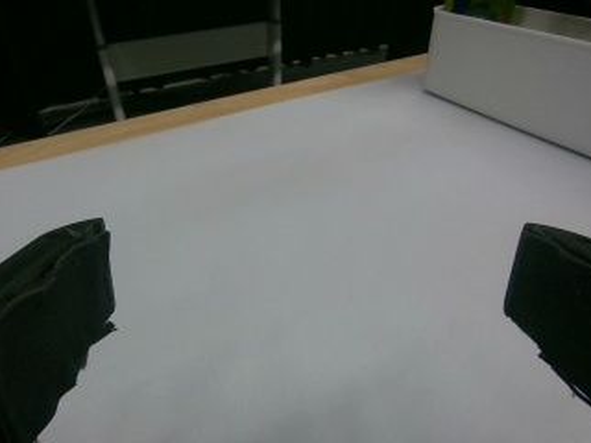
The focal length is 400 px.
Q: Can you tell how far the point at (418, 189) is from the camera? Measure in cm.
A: ~34.4 centimeters
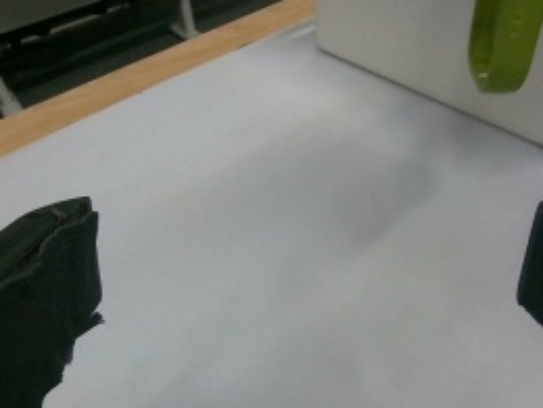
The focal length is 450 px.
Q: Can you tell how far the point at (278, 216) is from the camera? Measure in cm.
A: ~30.5 centimeters
